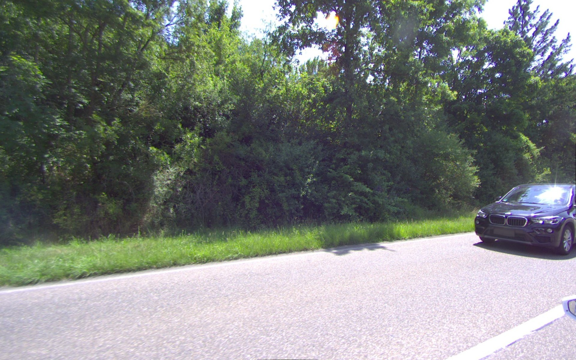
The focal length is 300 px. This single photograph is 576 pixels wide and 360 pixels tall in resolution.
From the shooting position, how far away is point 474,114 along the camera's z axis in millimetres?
20903

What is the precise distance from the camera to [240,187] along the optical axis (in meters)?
10.8

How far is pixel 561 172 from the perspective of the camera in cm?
2965

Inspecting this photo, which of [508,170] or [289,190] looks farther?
[508,170]

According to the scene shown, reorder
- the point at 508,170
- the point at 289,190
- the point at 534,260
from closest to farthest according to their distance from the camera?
1. the point at 534,260
2. the point at 289,190
3. the point at 508,170

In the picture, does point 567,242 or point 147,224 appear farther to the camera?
point 147,224

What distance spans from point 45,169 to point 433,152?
1788cm

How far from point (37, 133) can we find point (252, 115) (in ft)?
25.1

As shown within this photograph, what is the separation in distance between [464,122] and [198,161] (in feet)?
63.4

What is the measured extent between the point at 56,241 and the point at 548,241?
13105mm

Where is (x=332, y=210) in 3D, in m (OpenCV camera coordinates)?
(1.62, 1.03, 11.28)

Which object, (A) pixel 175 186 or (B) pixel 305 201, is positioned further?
(B) pixel 305 201

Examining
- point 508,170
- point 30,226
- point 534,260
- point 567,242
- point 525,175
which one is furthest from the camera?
point 525,175

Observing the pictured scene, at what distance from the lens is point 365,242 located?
742cm

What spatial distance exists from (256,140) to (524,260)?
9843mm

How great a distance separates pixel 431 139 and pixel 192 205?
42.3 ft

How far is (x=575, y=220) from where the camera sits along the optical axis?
7221 millimetres

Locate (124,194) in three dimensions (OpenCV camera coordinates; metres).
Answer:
(-5.43, 0.38, 9.70)

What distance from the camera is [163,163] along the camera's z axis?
8591mm

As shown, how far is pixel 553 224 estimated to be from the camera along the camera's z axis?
23.1 feet

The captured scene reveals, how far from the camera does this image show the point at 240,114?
13.2 metres

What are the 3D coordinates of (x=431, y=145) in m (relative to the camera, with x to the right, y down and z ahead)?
(8.15, -2.04, 17.09)

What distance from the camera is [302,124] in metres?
14.6
